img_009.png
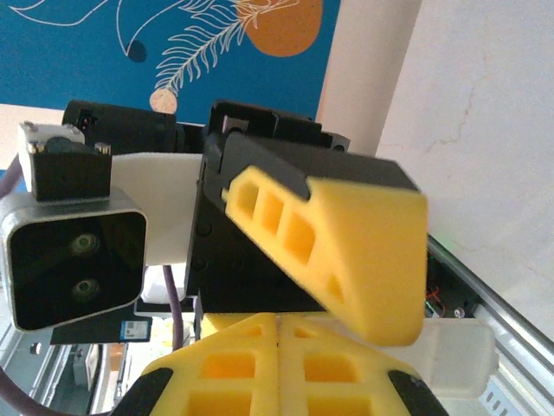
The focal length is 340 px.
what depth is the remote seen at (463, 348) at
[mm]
96 mm

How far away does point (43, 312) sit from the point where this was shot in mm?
108 mm

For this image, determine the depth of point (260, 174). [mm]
92 mm

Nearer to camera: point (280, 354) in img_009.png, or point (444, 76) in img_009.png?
Point (280, 354) in img_009.png

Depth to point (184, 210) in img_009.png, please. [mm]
139 mm

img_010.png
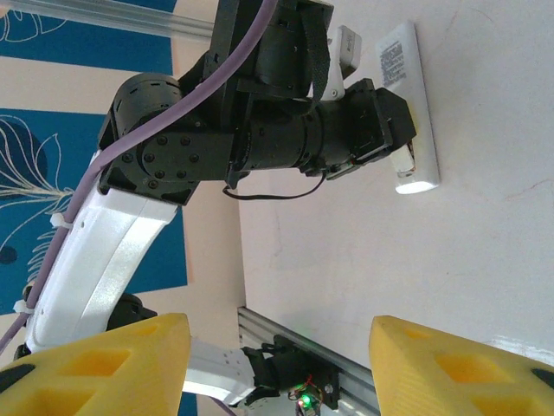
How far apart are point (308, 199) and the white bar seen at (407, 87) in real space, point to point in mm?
254 mm

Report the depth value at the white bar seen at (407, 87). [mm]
359 mm

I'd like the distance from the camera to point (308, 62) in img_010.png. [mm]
218 mm

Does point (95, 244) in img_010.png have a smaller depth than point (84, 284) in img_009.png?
No

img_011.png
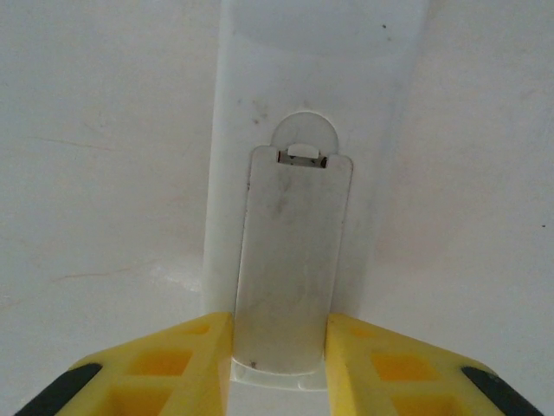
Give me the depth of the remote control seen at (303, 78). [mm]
80 mm

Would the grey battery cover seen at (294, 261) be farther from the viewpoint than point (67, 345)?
No

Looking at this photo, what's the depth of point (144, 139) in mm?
103 mm

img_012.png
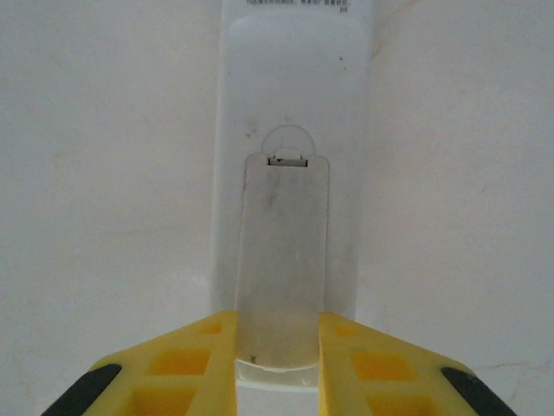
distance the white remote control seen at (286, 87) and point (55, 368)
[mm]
193 mm

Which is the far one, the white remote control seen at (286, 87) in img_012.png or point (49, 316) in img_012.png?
Point (49, 316) in img_012.png

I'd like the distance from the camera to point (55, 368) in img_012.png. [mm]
183 mm

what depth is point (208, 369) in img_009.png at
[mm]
69 mm

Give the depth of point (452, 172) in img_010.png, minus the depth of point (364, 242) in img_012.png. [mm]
186 mm

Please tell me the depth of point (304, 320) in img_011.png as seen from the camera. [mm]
92 mm

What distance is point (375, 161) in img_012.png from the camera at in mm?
141 mm

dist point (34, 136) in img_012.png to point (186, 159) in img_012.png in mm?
69 mm

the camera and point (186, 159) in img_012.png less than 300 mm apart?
Yes

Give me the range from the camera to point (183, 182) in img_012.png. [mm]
150 mm

